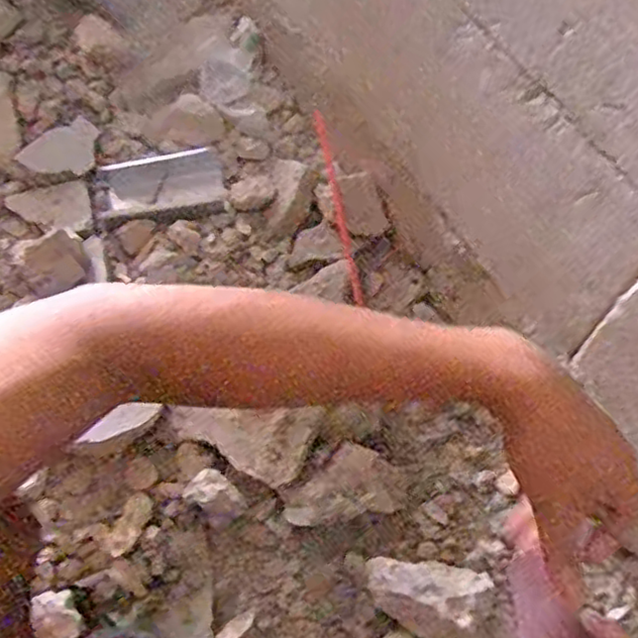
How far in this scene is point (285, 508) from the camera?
0.650 m

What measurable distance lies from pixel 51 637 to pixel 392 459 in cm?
35.0

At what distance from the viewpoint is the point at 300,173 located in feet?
2.623

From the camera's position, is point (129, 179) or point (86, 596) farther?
point (129, 179)

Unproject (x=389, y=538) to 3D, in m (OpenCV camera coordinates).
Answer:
(0.068, 0.212, 0.662)

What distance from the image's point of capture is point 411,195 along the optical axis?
700mm

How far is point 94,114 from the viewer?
889mm

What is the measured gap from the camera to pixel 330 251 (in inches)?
30.19

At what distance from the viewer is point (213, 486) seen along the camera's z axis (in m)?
0.648

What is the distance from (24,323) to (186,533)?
1.223 feet

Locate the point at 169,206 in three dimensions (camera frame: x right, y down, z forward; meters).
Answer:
(-0.174, -0.131, 0.795)

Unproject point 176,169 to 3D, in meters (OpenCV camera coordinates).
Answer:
(-0.171, -0.179, 0.817)

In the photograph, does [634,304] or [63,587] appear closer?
[634,304]

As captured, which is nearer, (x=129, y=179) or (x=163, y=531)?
(x=163, y=531)

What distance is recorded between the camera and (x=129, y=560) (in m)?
0.632

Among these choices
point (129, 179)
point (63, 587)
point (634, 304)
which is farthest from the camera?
point (129, 179)

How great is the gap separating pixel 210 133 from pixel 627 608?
0.696m

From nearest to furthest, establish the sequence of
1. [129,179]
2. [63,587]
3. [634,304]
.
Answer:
[634,304]
[63,587]
[129,179]

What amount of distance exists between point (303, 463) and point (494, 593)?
206 millimetres

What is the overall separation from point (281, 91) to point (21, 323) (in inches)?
24.70

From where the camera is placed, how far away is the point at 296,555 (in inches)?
25.31

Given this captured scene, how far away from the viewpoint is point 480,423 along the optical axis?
0.699m

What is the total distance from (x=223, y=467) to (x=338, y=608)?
0.168m
